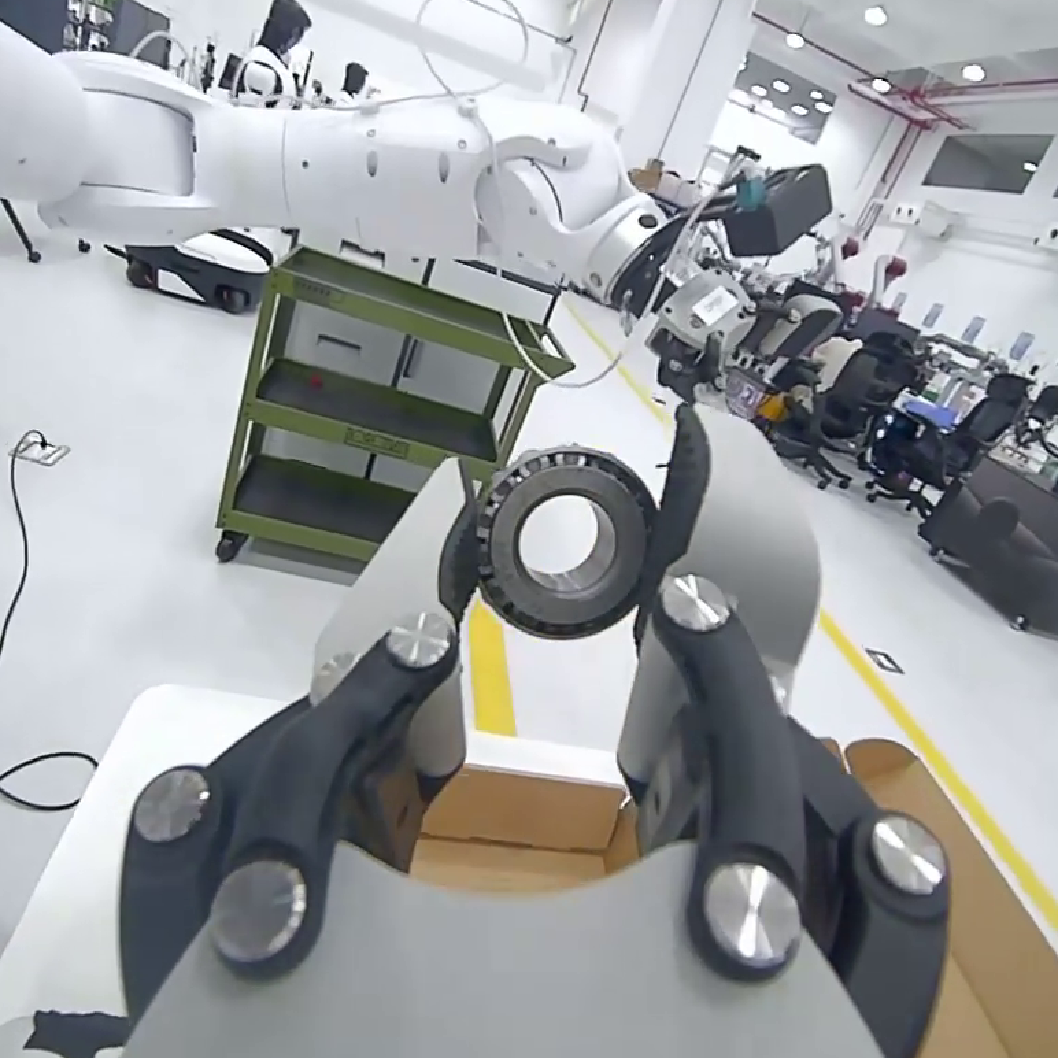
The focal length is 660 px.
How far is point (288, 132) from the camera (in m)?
0.45
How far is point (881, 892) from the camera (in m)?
0.06
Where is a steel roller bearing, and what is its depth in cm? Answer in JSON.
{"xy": [589, 596], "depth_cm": 12.3}
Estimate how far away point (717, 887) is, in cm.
5.7
